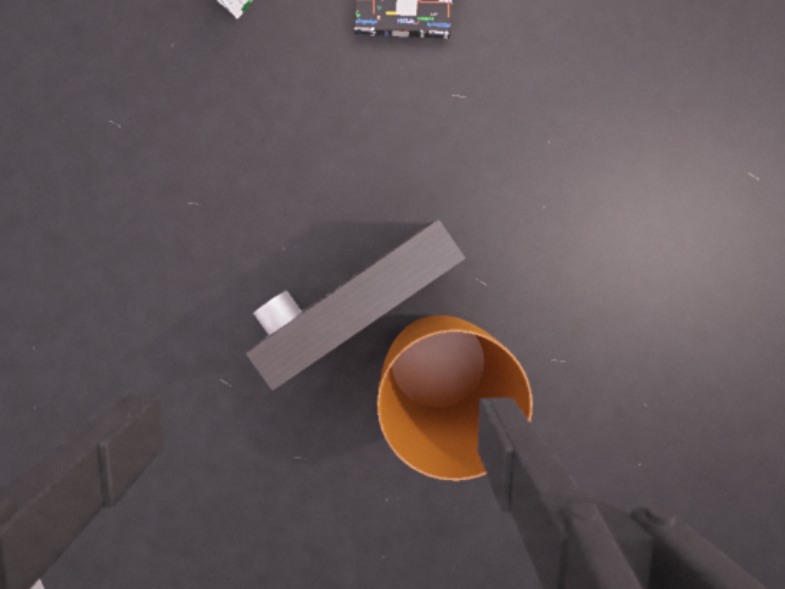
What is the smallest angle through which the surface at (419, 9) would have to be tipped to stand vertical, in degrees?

90

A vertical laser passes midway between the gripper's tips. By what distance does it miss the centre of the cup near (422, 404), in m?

0.07

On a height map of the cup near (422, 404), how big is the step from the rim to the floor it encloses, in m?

0.09

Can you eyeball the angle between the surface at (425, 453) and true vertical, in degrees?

2

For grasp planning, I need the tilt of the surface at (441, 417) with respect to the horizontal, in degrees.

82

